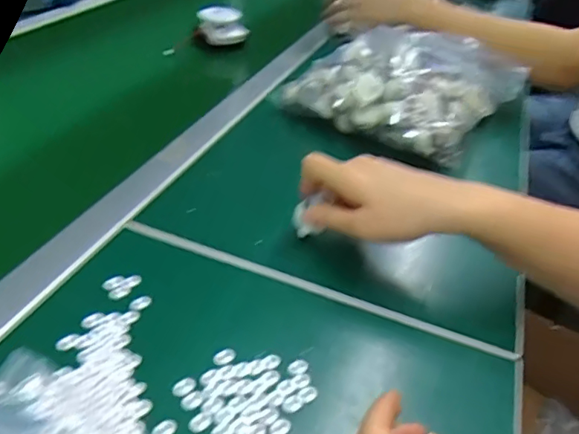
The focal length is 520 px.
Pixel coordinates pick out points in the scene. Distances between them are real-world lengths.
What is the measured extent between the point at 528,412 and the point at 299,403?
0.882 meters

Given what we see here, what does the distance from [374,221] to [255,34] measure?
155.9 cm

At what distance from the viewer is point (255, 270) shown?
43.8cm

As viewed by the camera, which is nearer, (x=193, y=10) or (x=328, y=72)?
(x=328, y=72)

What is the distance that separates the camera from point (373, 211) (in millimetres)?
404

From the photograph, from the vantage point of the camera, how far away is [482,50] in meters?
0.679

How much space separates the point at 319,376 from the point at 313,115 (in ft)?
1.202

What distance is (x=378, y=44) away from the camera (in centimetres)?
65.3

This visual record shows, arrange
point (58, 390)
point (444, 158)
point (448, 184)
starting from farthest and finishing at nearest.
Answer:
point (444, 158) → point (448, 184) → point (58, 390)

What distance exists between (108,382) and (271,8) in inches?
61.79

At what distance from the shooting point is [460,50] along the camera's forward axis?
26.28 inches

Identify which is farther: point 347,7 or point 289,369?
point 347,7

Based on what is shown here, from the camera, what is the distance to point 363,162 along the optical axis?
426mm

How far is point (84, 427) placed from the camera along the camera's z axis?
0.309 m

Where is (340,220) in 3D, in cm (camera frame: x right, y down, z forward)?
(4.2, 0.3, 42.0)

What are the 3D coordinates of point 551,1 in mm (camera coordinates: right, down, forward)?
(587, -483, 1165)

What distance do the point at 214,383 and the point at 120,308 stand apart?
0.100 metres

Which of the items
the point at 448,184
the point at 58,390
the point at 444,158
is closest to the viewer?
the point at 58,390

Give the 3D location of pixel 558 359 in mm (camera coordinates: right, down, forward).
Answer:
(494, 261, 954)

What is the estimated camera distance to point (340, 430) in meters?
0.328

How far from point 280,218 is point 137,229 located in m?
0.266

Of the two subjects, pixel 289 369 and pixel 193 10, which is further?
pixel 193 10

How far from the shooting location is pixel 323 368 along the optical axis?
1.199 feet
